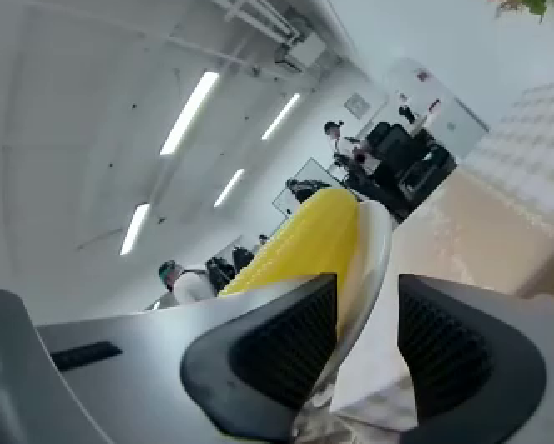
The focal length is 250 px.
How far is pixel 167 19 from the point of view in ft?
7.194

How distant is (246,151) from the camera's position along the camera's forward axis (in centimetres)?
520.2

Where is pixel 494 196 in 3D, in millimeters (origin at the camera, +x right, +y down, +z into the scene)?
(453, -28, 402)

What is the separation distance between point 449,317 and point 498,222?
452mm

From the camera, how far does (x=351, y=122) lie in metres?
4.340

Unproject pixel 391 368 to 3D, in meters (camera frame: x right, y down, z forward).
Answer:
(0.179, 0.272, 0.411)

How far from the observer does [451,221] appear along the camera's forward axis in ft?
1.752

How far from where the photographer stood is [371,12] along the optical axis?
1.102 metres

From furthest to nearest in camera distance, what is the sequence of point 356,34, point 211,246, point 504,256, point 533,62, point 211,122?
point 211,246
point 211,122
point 356,34
point 533,62
point 504,256

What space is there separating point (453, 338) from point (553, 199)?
403mm

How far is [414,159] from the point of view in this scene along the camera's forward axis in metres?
2.490

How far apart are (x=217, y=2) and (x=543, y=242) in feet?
8.247

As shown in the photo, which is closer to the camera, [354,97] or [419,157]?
[419,157]

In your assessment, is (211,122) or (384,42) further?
(211,122)

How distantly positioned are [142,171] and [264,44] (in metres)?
2.740

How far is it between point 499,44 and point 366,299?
0.872 metres

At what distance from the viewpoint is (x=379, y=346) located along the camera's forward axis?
1.627ft

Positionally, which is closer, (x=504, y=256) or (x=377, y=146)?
(x=504, y=256)

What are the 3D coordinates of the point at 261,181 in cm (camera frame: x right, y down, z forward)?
(-33.8, -81.6, 525.7)

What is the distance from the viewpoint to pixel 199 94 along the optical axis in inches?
106.72

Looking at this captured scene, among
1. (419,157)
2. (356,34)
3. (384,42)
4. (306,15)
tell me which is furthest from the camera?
(306,15)

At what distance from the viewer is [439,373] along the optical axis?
0.243ft

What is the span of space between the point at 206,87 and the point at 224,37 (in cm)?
88.6
